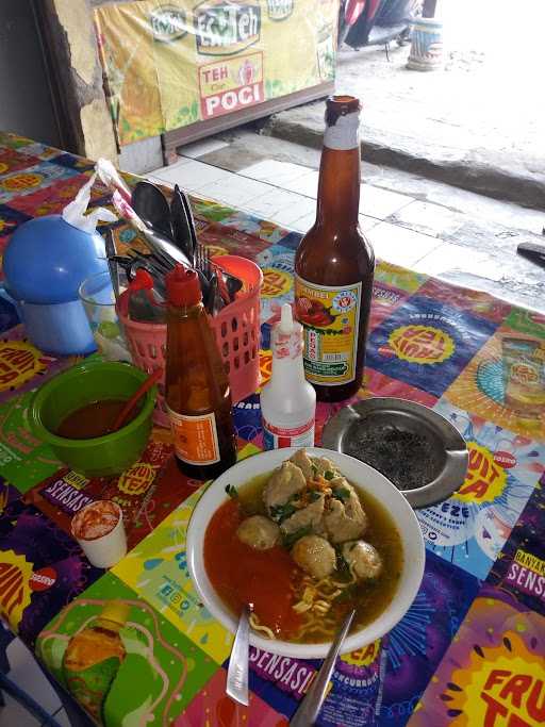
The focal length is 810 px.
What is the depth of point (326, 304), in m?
0.685
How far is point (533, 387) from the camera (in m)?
0.782
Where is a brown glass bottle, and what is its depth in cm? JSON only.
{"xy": [335, 264], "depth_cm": 69.5}
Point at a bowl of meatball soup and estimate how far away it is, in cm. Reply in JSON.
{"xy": [304, 549], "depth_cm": 57.7}
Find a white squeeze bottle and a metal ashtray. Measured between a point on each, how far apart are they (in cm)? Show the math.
White squeeze bottle: at (287, 390), depth ≈ 62.8 cm
Metal ashtray: at (402, 446), depth ≈ 70.2 cm
Difference in the image plane ≈ 11.4 cm
Depth difference = 70.2 - 62.8 = 7.4 cm
Total distance = √(difference in the image plane² + depth difference²) = √(11.4² + 7.4²) = 13.6 cm
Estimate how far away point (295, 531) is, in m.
0.593
